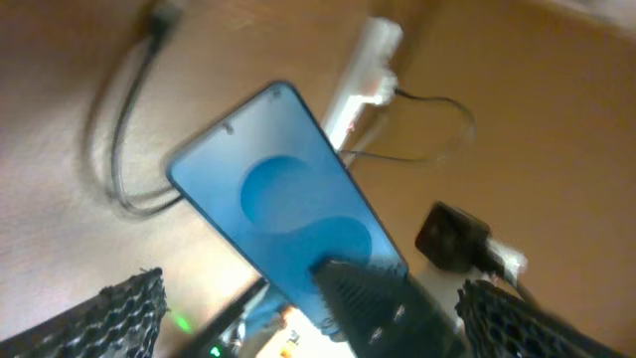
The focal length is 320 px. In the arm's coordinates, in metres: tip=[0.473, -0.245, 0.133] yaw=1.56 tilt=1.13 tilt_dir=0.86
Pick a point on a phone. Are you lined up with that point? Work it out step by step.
Phone: pixel (259, 173)
Spot straight below the gripper: (17, 97)
Gap right in the picture ≈ 0.039 m
Gap up in the picture ≈ -0.044 m
Picture right, in the arm's axes = (cos(yaw), sin(yaw)) = (cos(1.56), sin(1.56)) = (0.011, 1.000)
Picture up, in the arm's axes = (-sin(yaw), cos(yaw)) = (-1.000, 0.011)
Move = gap right × picture right + gap up × picture up = 0.039 × (0.011, 1.000) + (-0.044) × (-1.000, 0.011) = (0.044, 0.039) m
Target = tip + move = (0.473, -0.245) + (0.044, 0.039) = (0.517, -0.206) m
Distance to move = √(0.044² + 0.039²) = 0.059 m
Lined up (within 0.02 m)? 0.059 ≥ 0.02, so no
